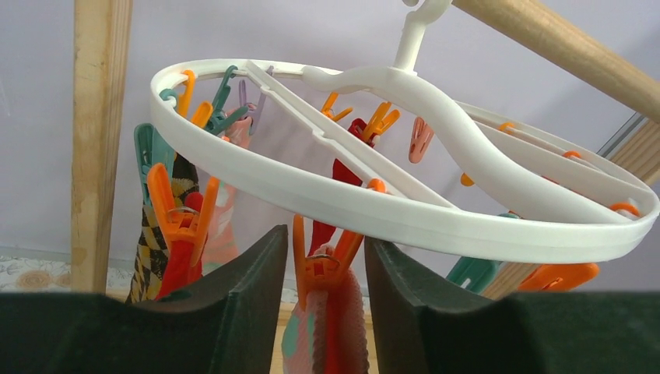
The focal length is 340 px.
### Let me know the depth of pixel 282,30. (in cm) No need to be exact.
~42 cm.

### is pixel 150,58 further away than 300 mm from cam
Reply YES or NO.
YES.

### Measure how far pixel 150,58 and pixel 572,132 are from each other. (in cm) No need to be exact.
~74 cm.

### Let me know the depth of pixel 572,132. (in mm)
~651 mm.

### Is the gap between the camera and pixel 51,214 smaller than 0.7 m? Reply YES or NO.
YES.

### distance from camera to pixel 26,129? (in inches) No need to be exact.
~17 in.

